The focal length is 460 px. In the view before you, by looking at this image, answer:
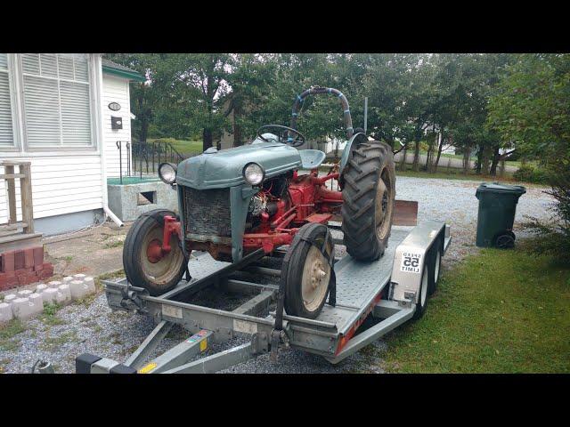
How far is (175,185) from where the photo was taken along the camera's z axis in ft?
13.9

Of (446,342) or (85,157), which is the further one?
(85,157)

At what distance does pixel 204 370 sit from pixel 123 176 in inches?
345

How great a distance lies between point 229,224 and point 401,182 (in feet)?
52.3

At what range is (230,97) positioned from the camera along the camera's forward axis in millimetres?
24109

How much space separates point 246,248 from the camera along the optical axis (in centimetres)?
416

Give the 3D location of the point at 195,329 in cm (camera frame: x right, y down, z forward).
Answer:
(-74, 96, 379)

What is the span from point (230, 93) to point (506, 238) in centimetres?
1880

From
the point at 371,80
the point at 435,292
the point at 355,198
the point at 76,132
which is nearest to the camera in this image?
the point at 355,198

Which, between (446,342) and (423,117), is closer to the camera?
(446,342)

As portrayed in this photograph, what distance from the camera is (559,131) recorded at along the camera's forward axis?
5.92 metres

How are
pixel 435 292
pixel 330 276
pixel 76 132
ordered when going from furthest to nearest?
pixel 76 132, pixel 435 292, pixel 330 276

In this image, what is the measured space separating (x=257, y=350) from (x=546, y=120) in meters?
4.97

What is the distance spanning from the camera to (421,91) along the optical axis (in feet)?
68.2

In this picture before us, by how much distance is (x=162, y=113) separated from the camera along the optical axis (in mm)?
25562

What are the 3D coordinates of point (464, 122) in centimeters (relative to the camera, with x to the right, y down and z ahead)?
(890, -453, 2289)

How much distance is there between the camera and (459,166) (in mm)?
28281

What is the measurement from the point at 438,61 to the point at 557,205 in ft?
58.2

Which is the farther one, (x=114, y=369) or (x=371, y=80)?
(x=371, y=80)

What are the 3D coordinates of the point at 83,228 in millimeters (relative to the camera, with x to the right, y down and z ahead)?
(-3815, 278, 8727)

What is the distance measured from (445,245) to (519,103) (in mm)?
2233

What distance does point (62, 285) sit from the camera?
5.20 meters

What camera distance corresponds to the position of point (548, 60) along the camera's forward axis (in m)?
6.10
